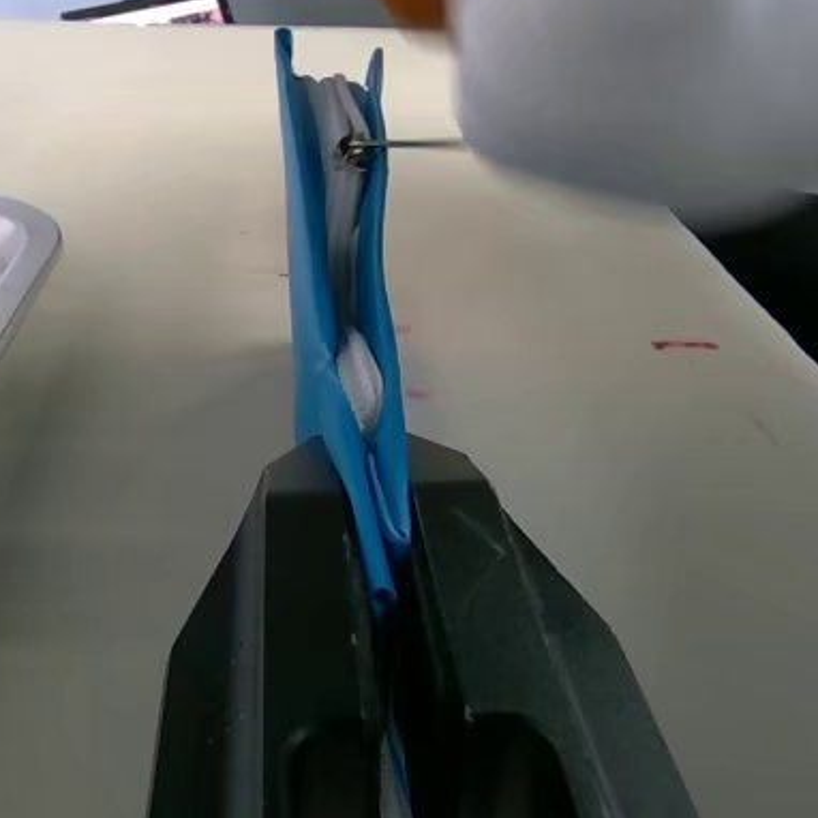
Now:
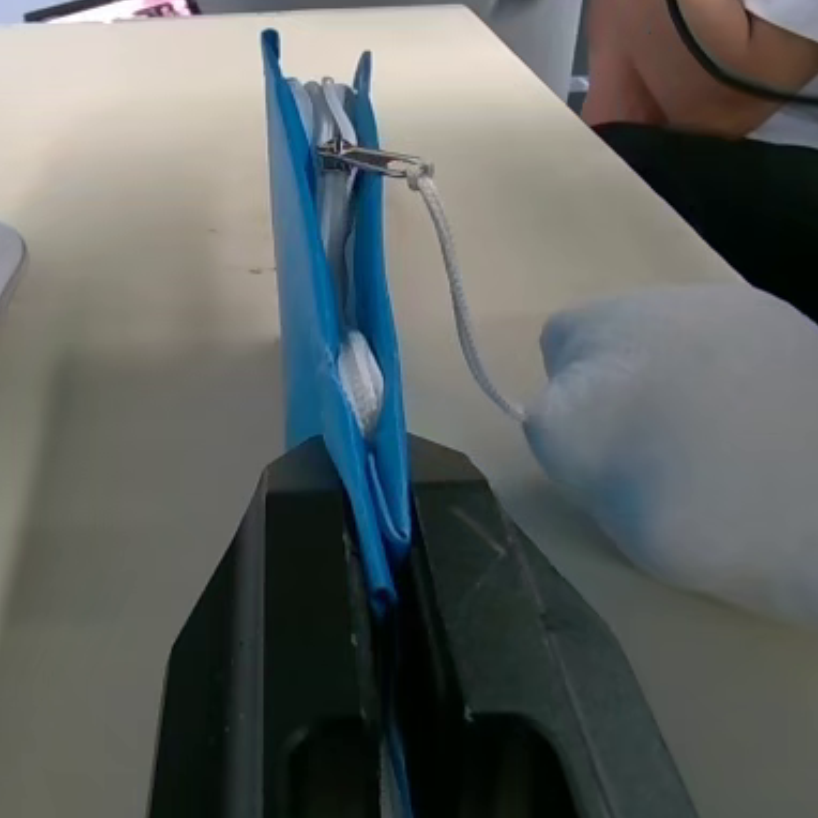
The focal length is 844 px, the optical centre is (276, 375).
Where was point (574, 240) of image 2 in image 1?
[603, 267]
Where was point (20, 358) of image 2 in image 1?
[48, 343]
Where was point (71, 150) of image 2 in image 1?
[106, 146]
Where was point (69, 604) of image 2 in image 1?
[90, 585]
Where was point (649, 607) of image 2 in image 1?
[671, 627]
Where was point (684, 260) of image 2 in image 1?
[712, 293]
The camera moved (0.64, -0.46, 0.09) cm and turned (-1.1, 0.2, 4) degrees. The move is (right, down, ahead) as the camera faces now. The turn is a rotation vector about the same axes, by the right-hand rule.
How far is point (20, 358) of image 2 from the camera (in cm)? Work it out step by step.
Same point in image 1: (48, 343)
Lens distortion: small
Without the rotation = (48, 343) rotated by (1.1, -0.2, -4) degrees = (42, 343)
Shift in x = 42 - 20 = 22 px
Pixels from centre = 42 - 276 = -234 px
Depth = (focal length * move right - pixels from centre * move ahead) / shift = (844 * 0.64 - (-234) * 0.09) / 22 = (540.16 - (-21.06)) / 22 = 561.22 / 22 = 25.5 cm
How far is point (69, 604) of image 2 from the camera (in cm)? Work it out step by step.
Same point in image 1: (90, 585)
Lens distortion: small
Without the rotation = (90, 585) rotated by (1.1, -0.2, -4) degrees = (102, 581)
Shift in x = 102 - 69 = 33 px
Pixels from centre = 102 - 276 = -174 px
Depth = (focal length * move right - pixels from centre * move ahead) / shift = (844 * 0.64 - (-174) * 0.09) / 33 = (540.16 - (-15.66)) / 33 = 555.82 / 33 = 16.8 cm
